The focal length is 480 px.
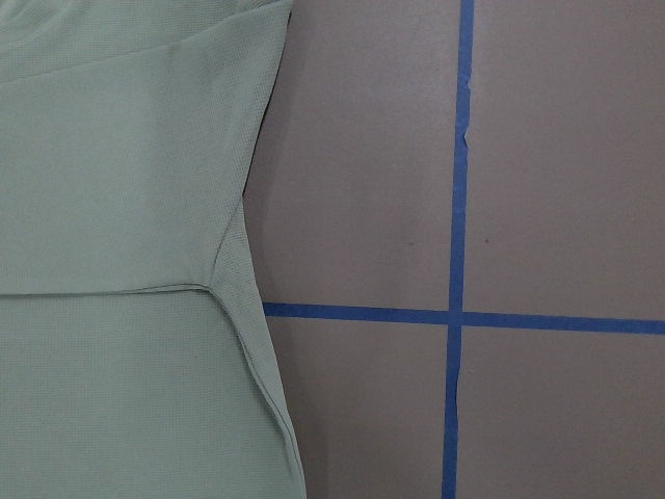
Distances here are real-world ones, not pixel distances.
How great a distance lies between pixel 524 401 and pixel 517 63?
0.248 metres

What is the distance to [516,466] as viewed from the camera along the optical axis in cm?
33.9

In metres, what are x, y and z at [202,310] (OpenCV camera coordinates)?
(-0.096, 0.045, 0.349)

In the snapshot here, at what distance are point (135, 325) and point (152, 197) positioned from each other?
9.5 cm

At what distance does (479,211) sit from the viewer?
35.2 centimetres

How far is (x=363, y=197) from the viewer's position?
0.355m

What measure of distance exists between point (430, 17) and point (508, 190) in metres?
0.144

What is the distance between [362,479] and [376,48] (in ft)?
1.037

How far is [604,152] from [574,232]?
0.209 ft

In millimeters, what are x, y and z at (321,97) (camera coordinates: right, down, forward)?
(-9, -113, 362)

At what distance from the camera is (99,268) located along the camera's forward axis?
0.351 meters

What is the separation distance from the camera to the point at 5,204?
1.173 feet

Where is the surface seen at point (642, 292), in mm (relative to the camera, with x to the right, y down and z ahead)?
(222, 32, 345)

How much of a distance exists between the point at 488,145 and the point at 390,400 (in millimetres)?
200

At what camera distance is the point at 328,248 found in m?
0.353

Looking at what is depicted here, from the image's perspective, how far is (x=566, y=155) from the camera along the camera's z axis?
1.158ft

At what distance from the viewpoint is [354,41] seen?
1.194ft

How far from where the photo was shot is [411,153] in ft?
1.169
